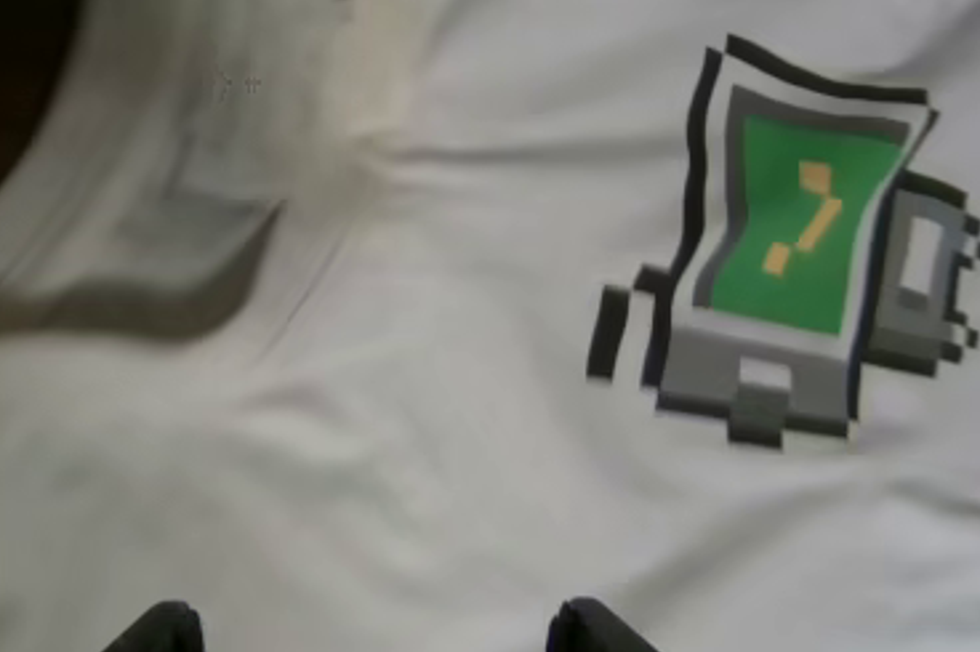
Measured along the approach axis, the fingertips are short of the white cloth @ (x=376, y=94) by 140 mm.
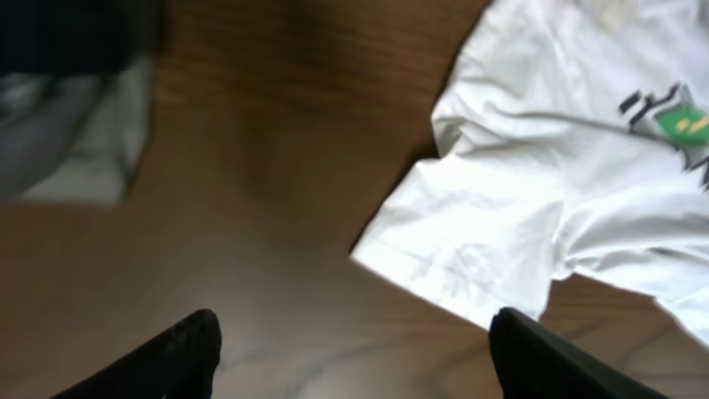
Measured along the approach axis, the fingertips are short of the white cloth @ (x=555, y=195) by 224 mm.
